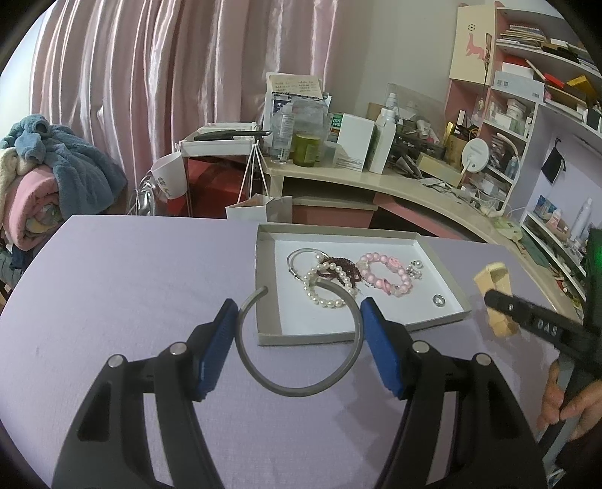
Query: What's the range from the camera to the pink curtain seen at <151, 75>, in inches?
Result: Somewhere near 22.3 inches.
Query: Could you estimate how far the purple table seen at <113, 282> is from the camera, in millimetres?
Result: Roughly 238 millimetres.
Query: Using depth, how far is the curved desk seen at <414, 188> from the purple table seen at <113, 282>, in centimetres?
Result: Best guess: 86.9 centimetres.
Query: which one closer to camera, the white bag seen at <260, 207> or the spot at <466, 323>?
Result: The spot at <466, 323>, I think.
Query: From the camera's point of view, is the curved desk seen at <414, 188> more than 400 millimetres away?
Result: Yes.
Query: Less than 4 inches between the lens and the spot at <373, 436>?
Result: No.
